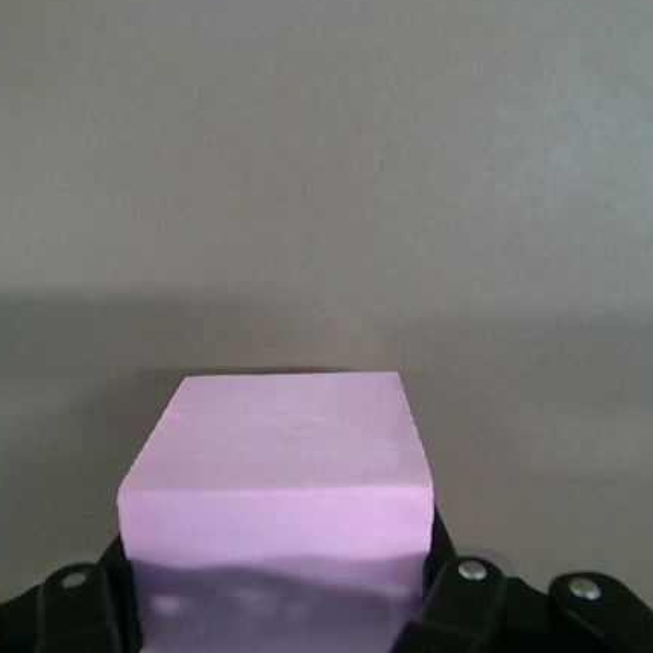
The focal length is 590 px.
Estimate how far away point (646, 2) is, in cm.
18.6
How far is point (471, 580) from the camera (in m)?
0.109
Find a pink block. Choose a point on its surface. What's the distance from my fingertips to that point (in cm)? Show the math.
Where the fingertips would meet: pixel (290, 509), depth ≈ 16.4 cm
Pink block: pixel (275, 494), depth ≈ 10.9 cm
Ahead = object depth - fingertip depth = 10.9 - 16.4 = -5.5 cm
Right of the fingertips ≈ 0.1 cm
Down from the fingertips ≈ -2.3 cm
Total distance = √(ahead² + right² + down²) = √((-5.5)² + 0.1² + (-2.3)²) = 6.0 cm
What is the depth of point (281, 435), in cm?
13.1
